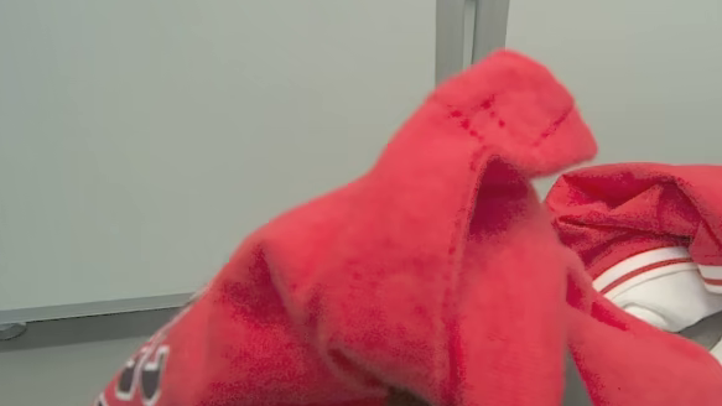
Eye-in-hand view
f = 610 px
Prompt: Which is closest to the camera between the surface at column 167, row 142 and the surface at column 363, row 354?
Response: the surface at column 363, row 354

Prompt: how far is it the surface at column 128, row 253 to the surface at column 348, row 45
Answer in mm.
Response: 369 mm

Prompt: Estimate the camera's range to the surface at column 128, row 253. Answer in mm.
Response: 790 mm

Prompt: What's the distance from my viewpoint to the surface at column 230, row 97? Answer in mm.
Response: 708 mm

